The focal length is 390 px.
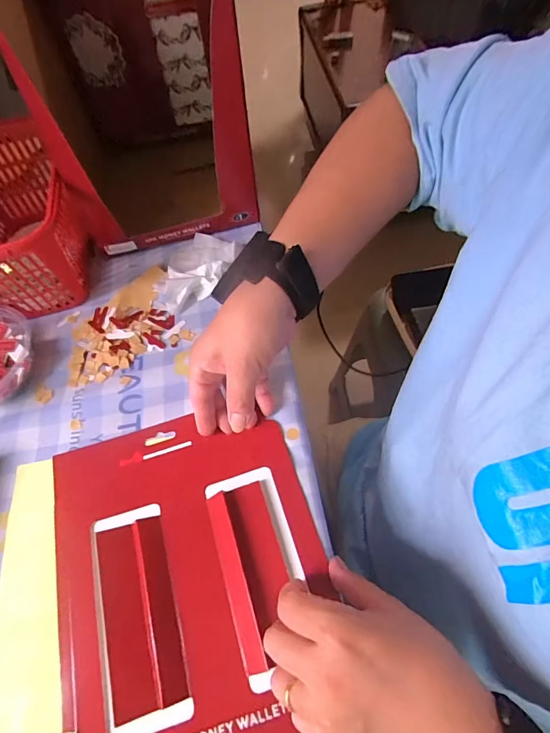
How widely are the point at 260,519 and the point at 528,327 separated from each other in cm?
23.1

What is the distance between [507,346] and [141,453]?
0.970ft

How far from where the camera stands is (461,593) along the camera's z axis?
295 millimetres

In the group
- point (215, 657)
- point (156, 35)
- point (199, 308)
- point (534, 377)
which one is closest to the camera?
point (534, 377)

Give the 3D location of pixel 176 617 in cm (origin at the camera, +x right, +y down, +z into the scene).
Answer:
(-7.5, 18.9, 28.6)

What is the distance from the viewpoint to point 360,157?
0.298 m

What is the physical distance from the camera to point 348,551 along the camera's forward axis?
16.71 inches

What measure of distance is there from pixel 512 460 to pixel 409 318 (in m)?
0.569

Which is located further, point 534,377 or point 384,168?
point 384,168

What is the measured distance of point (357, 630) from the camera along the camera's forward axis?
216 millimetres

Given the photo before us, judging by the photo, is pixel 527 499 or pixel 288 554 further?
pixel 288 554

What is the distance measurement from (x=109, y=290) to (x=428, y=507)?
1.331ft

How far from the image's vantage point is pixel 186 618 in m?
0.286

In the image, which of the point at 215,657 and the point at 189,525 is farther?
the point at 189,525

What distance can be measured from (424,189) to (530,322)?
0.508ft

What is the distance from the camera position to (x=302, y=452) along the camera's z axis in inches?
13.42

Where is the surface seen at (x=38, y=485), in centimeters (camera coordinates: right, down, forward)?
(-21.1, 10.7, 33.9)

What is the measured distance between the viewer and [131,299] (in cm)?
44.2

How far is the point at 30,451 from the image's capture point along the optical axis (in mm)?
359

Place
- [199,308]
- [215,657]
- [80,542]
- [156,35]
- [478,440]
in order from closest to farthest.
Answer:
[478,440] < [215,657] < [80,542] < [199,308] < [156,35]

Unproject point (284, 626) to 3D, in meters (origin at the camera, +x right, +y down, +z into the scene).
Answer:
(0.005, 0.163, 0.241)

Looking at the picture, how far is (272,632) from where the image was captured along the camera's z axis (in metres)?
0.242

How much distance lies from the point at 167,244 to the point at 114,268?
70mm
